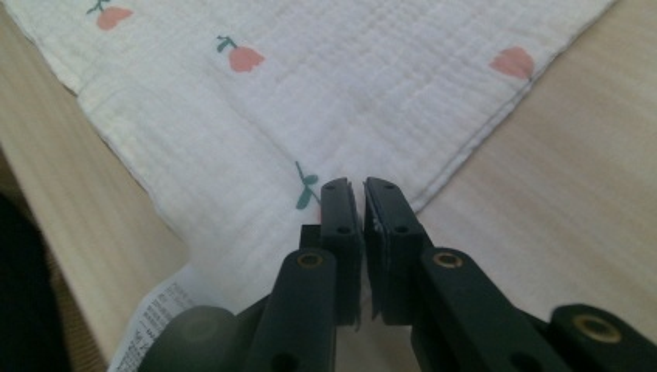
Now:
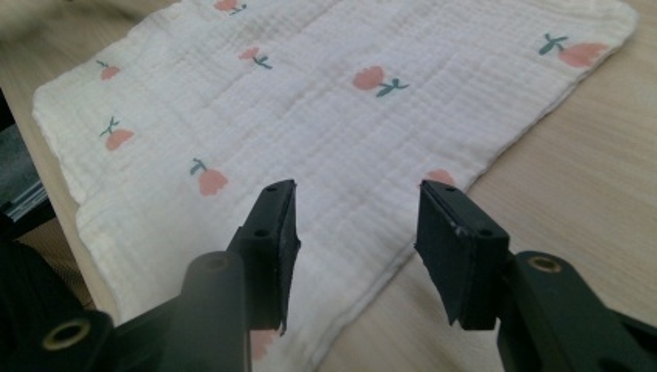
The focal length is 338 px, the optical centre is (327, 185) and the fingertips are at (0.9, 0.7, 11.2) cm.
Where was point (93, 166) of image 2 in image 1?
[85, 48]
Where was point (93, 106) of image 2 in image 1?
out of view
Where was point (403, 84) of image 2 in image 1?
out of view
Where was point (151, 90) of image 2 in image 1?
out of view
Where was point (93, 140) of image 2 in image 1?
[79, 18]
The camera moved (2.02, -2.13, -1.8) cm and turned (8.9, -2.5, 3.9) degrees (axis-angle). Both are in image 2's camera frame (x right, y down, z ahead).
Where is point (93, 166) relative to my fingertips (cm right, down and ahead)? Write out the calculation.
Same point in image 1: (85, 48)
Lens distortion: small
Without the rotation = (85, 48) rotated by (-8.9, 2.5, -3.9) degrees = (110, 124)
Parallax in y = 124 - 166 = -42 px
Pixels from centre = 124 - 185 = -61 px
Depth = (focal length * move down - pixels from centre * move ahead) / parallax = (338 * (-2.13) - (-61) * (-1.8)) / (-42) = (-719.94 - 109.8) / (-42) = -829.74 / (-42) = 19.8 cm
Right of the camera ≈ -13.9 cm
Down from the camera ≈ -1.1 cm
Offset = (right, down, depth) - fingertips = (-13.9, -1.1, 19.8) - (0.9, 0.7, 11.2) = (-14.8, -1.8, 8.6) cm
Is that point where the fingertips would close? no
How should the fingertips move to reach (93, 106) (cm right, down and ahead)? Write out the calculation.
Same point in image 1: out of view, so can't triangulate
Depth by eye ≈ 22.5 cm
Right of the camera ≈ -15.8 cm
Down from the camera ≈ -5.3 cm
Offset = (right, down, depth) - fingertips = (-15.8, -5.3, 22.5) - (0.9, 0.7, 11.2) = (-16.7, -6.0, 11.3) cm
Is that point where the fingertips would close? no
